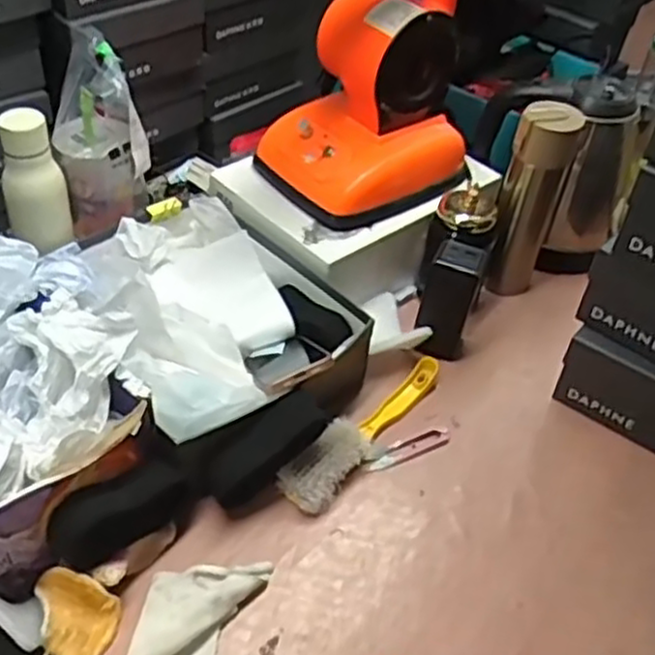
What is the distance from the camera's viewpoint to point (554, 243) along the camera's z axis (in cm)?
103.6

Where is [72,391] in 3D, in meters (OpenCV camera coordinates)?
(-0.215, 0.054, 0.644)

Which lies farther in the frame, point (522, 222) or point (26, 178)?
point (522, 222)

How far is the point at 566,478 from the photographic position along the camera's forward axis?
80.0 cm

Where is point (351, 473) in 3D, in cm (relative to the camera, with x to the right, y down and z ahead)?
(2.4, 14.7, 78.0)

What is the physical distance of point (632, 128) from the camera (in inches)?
37.39

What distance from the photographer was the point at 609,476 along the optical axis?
0.801 meters

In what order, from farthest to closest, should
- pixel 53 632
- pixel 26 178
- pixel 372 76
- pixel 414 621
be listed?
pixel 372 76 → pixel 26 178 → pixel 414 621 → pixel 53 632

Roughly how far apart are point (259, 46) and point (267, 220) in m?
0.320

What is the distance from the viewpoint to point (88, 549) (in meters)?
0.647

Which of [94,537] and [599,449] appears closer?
[94,537]

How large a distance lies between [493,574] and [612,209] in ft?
1.881

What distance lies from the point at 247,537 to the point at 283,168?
0.422 m

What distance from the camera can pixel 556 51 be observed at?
1.167m

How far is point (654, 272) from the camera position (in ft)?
2.413

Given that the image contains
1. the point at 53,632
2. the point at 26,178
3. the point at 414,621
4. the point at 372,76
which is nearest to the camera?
the point at 53,632

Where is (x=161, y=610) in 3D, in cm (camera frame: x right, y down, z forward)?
(-13.9, 23.7, 64.0)

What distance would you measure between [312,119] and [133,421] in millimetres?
449

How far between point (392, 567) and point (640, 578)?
0.740 feet

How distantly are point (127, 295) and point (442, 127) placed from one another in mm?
468

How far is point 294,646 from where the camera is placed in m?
0.651

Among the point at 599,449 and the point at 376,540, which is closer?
the point at 376,540

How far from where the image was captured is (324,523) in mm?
739
